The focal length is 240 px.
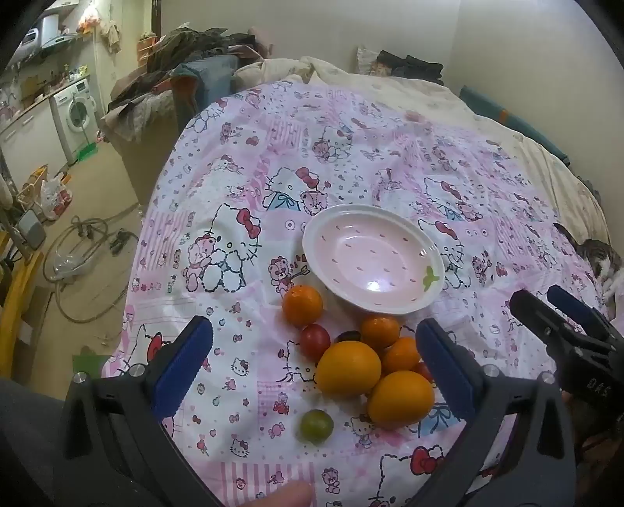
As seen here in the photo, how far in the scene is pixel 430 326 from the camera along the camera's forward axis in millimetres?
90

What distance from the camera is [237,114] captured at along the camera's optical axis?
0.452 metres

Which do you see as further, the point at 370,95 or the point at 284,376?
the point at 370,95

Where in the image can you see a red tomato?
[315,342]

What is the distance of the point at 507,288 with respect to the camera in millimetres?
316

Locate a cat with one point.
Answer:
(599, 258)

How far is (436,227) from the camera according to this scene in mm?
372

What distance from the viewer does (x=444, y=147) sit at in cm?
59.1

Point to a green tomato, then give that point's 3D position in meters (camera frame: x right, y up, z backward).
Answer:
(317, 426), at (0.003, -0.149, -0.164)

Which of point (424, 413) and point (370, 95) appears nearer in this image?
point (424, 413)

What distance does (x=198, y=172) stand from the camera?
15.12 inches

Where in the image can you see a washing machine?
(75,112)

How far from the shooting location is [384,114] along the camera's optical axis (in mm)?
723

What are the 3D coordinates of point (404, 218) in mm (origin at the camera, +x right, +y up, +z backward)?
(147, 50, -367)

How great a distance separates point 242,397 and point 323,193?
0.320m

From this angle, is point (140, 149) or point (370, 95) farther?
point (370, 95)

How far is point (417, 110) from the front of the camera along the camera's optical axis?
876 mm

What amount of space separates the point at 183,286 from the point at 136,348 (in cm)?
10.4

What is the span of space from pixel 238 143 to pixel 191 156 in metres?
0.105

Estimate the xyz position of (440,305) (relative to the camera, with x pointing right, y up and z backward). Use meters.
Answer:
(0.166, -0.072, -0.277)

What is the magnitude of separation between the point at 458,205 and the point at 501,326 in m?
0.271
